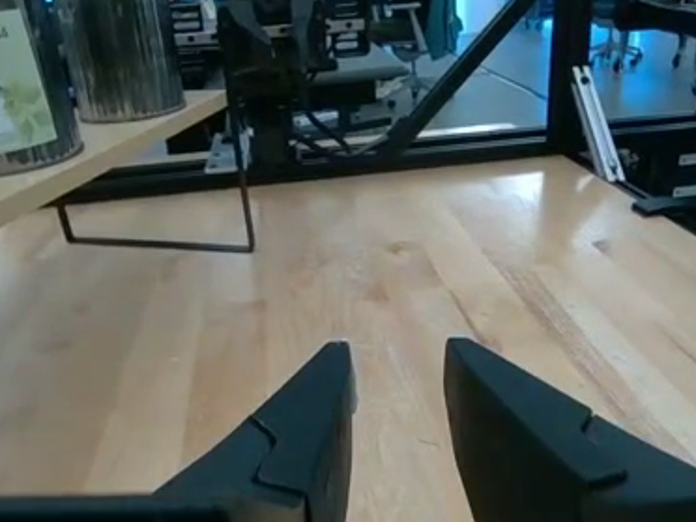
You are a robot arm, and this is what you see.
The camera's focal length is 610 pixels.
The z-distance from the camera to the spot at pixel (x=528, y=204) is 24.9 in.
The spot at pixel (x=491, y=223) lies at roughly 23.3 in from the camera.
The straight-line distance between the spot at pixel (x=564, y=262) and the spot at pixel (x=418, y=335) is 6.7 in.
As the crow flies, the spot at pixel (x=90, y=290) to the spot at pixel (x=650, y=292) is 17.5 in.
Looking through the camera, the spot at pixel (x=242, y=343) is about 16.5 in away.
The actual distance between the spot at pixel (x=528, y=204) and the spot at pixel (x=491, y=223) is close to 2.7 in.
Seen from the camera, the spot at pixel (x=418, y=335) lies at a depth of 16.3 in.
